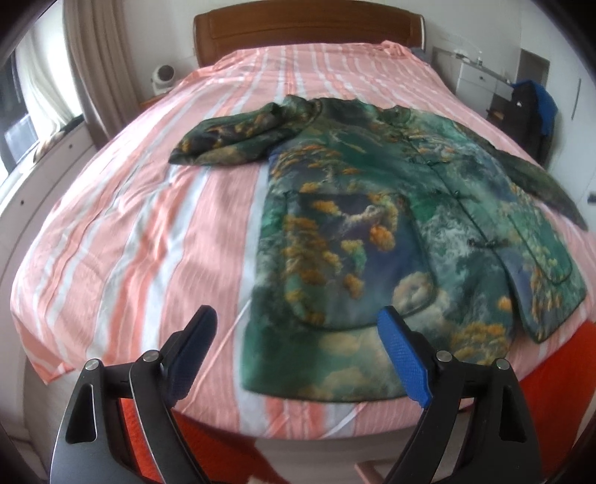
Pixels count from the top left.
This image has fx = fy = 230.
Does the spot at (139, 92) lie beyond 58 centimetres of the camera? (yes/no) yes
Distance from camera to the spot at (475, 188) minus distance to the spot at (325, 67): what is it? -70.7 centimetres
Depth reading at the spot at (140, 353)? 17.2 centimetres
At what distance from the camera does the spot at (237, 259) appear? 23.4 centimetres
